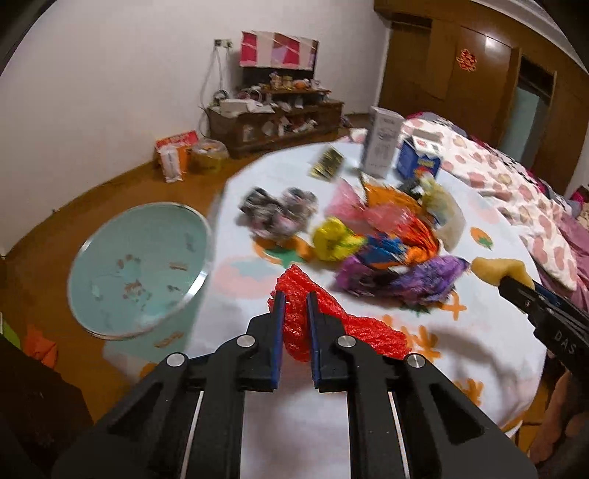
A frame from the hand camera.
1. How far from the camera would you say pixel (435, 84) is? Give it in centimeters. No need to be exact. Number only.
227
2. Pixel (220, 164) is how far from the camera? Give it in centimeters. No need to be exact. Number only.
158
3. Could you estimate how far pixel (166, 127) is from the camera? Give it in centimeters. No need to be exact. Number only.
153
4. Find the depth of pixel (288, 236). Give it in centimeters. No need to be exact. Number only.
23
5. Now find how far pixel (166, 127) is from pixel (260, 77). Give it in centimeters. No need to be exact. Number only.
96
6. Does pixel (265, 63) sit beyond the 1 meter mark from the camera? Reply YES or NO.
YES.
